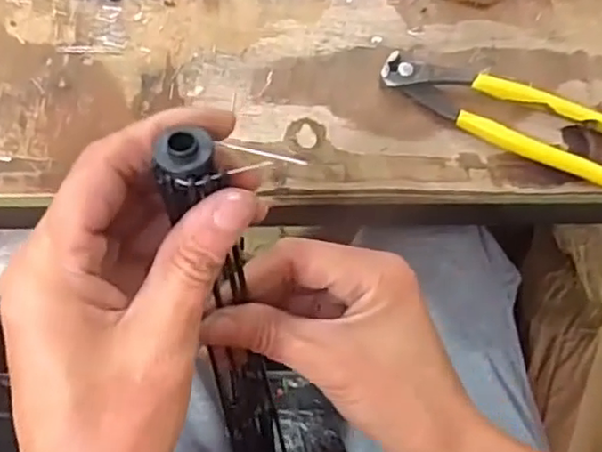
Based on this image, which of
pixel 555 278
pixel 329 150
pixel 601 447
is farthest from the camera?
pixel 601 447

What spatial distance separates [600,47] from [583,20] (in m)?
0.026

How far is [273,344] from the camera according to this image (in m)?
0.279

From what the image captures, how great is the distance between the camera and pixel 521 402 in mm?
456

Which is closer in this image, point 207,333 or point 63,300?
point 63,300

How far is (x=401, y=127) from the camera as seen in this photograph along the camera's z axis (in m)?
0.440

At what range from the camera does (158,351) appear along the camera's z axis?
20.9 cm

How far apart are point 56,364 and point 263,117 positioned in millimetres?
268

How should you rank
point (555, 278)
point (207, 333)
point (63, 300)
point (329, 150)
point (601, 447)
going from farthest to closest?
point (601, 447)
point (555, 278)
point (329, 150)
point (207, 333)
point (63, 300)

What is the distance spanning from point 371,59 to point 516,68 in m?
0.100

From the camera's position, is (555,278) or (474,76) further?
(555,278)

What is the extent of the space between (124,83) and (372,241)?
20.6 centimetres

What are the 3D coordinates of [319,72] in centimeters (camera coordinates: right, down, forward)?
(1.2, -10.5, 45.5)

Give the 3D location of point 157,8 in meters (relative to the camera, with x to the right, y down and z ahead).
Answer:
(-0.103, -0.156, 0.472)

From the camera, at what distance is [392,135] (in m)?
0.438

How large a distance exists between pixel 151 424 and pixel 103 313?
0.123 feet

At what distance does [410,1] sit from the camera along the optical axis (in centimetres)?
47.8

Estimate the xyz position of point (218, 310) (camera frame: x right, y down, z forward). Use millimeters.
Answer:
(-34, 34, 274)

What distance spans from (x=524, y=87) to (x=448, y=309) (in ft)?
0.511

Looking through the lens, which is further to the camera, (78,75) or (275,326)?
(78,75)

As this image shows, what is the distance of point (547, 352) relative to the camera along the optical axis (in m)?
0.794

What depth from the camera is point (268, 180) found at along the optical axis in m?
0.421

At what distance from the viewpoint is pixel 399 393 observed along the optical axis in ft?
0.921
